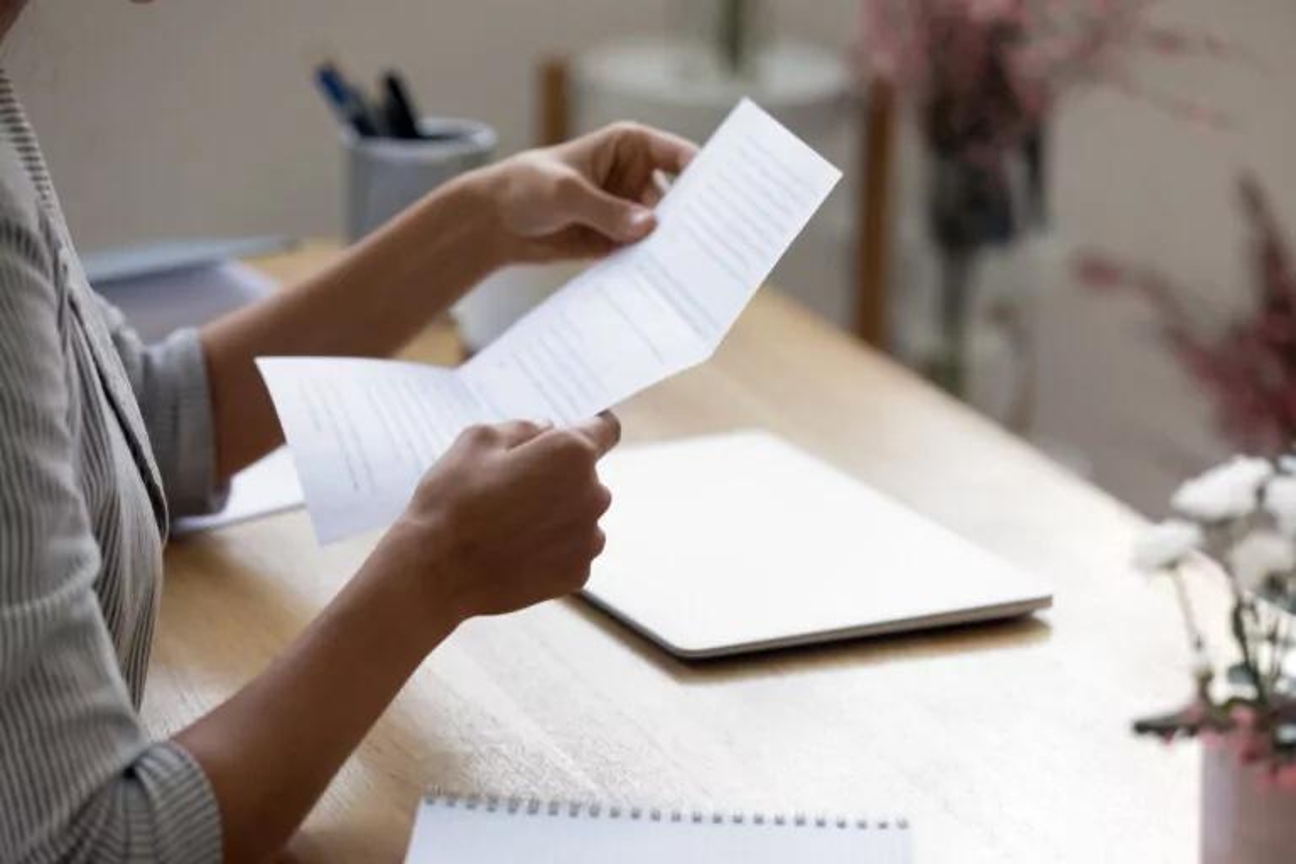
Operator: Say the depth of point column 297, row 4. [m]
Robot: Approximately 2.326 metres.
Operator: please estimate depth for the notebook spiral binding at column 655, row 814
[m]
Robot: It's roughly 1.271 metres from the lens.
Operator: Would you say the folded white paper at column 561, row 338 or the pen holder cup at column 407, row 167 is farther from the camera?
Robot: The farther one is the pen holder cup.
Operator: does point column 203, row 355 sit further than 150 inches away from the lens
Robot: no
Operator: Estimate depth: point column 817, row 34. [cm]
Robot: Close to 259.4 centimetres.
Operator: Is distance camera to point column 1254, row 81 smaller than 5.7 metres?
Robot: yes
